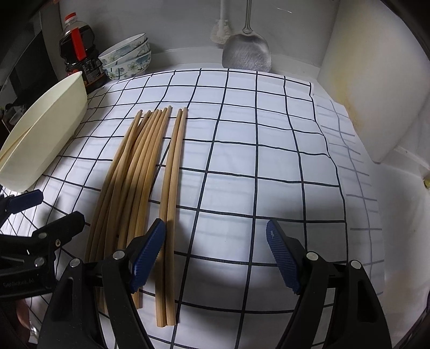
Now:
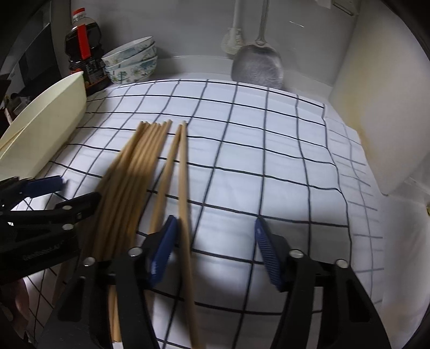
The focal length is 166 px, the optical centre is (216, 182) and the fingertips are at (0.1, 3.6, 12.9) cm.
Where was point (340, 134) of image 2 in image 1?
[327, 109]
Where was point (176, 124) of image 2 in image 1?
[176, 109]
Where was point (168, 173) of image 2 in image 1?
[173, 150]
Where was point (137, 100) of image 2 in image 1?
[136, 92]
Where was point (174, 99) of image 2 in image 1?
[171, 88]
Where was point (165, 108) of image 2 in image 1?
[164, 96]
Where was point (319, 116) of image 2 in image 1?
[307, 93]
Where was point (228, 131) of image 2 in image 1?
[223, 111]
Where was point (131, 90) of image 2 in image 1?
[130, 84]
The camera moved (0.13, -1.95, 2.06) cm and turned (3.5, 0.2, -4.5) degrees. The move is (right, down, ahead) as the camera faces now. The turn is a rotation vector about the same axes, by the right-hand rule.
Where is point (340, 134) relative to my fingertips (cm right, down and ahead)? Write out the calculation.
Same point in image 1: (327, 109)
Lens distortion: large, but it mostly cancels out here
Without the rotation = (327, 109) rotated by (-3.5, -0.2, 4.5) degrees = (329, 130)
Shift in x = 329 - 340 = -11 px
Pixels from centre = 329 - 216 = 113 px
Depth = (focal length * move right - pixels from centre * move ahead) / shift = (166 * 0.13 - 113 * 2.06) / (-11) = (21.58 - 232.78) / (-11) = -211.2 / (-11) = 19.2 cm
Right of the camera ~ 18.9 cm
Down from the camera ~ -7.4 cm
From the fingertips = (right, down, depth) - fingertips = (18.9, -7.4, 19.2) - (0.1, 3.6, 12.9) = (18.8, -11.0, 6.3) cm
Would closing now pinch that exact spot? no
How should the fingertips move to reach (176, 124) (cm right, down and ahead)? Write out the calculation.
Same point in image 1: (176, 109)
Lens distortion: small
Without the rotation = (176, 109) rotated by (-3.5, -0.2, 4.5) degrees = (182, 118)
Shift in x = 182 - 176 = 6 px, too small to triangulate
Estimated depth ~ 19.5 cm
Right of the camera ~ -5.0 cm
Down from the camera ~ -7.4 cm
From the fingertips = (right, down, depth) - fingertips = (-5.0, -7.4, 19.5) - (0.1, 3.6, 12.9) = (-5.1, -11.0, 6.6) cm
Would closing now pinch that exact spot? no
